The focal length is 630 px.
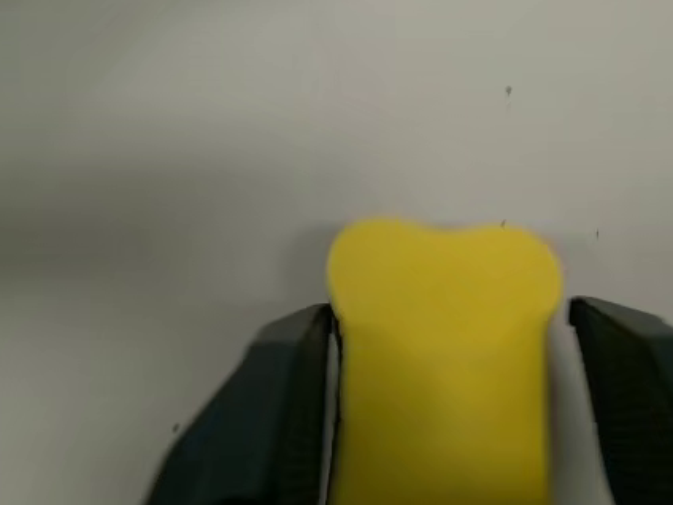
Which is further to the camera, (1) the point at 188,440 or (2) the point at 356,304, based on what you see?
(2) the point at 356,304

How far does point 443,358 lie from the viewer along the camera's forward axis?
0.306 ft

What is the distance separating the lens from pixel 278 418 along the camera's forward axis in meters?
0.07

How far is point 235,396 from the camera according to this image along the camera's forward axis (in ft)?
0.24

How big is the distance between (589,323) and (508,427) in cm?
2.1

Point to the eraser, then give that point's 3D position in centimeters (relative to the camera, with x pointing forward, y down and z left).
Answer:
[438, 415], at (8.9, 2.3, -1.5)

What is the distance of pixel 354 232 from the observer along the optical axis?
104 mm

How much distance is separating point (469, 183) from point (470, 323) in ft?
0.15

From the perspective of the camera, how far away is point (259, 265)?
0.12 m

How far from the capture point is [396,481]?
85 millimetres

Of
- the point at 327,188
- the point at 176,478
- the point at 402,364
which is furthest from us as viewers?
the point at 327,188

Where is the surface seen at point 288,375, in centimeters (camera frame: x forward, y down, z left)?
(7.4, 1.4, 0.6)

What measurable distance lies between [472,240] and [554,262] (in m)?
0.01

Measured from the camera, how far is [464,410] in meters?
0.09

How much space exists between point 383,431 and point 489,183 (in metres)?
0.07

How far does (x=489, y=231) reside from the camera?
0.347 feet

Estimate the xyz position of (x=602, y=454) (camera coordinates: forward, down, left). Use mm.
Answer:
(85, 29, -38)

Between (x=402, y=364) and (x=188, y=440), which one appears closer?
(x=188, y=440)
